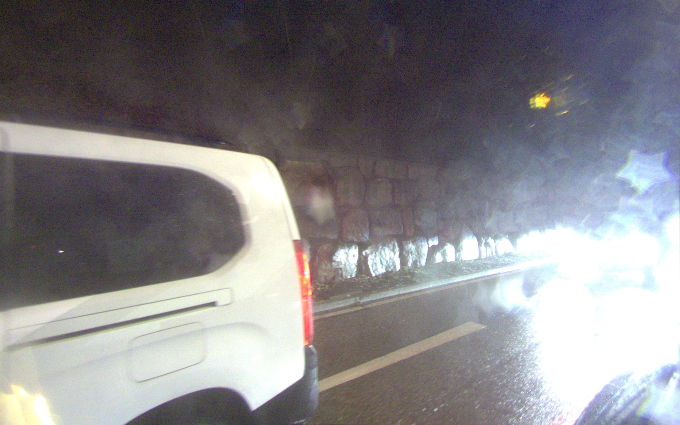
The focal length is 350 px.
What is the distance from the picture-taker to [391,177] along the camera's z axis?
8305mm

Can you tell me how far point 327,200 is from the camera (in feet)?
23.1

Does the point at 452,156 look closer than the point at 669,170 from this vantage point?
Yes

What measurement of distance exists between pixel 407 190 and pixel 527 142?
1928 centimetres

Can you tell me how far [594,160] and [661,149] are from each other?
17658 millimetres

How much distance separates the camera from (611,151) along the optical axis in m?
28.6

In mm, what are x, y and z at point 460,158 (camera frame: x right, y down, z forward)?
(6251, -2388, 17511)

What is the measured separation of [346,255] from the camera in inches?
273

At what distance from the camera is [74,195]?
1.28 m

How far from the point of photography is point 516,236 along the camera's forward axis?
11987mm

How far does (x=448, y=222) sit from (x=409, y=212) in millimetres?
1603

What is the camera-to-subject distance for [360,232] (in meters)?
7.33

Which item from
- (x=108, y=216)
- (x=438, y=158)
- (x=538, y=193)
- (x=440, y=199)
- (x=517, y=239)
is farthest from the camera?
(x=438, y=158)

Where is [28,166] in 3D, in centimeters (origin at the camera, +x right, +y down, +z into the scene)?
(-105, -14, 120)

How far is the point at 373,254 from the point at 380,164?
198 cm

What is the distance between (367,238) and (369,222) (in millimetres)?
332

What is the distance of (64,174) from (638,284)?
31.4 ft

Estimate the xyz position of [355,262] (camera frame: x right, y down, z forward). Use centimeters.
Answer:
(41, 105, 710)

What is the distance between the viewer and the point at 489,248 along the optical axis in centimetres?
1061

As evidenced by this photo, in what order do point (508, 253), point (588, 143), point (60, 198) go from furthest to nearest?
point (588, 143) > point (508, 253) > point (60, 198)

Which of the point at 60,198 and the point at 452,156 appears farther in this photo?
the point at 452,156

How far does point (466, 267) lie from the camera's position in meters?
8.42
